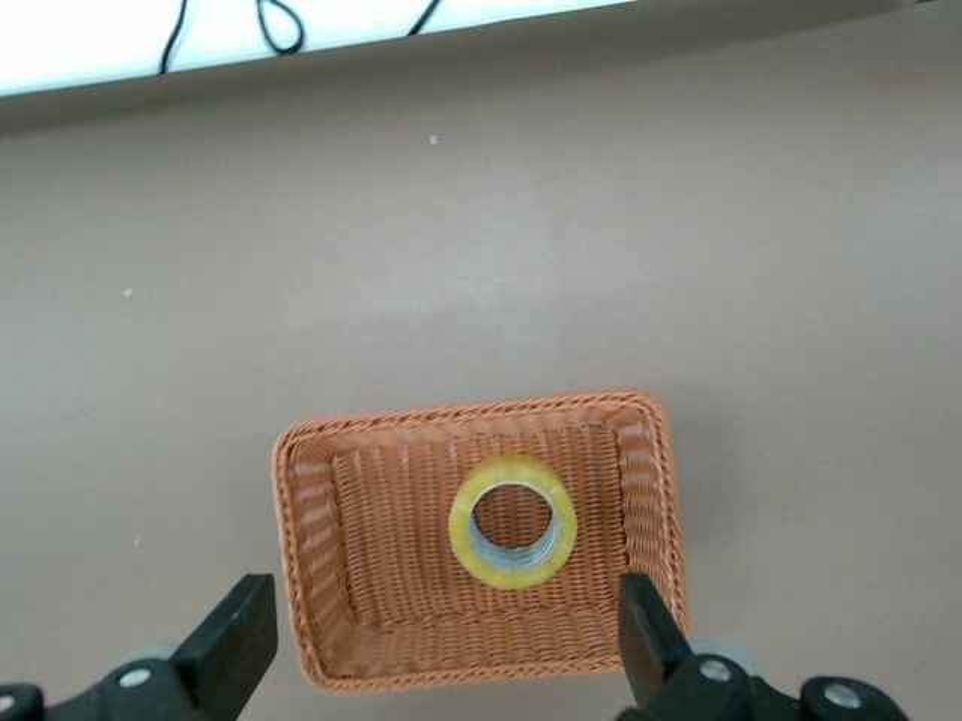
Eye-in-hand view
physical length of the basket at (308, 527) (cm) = 34.5
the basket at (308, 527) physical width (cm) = 24.1
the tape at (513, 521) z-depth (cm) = 56.0
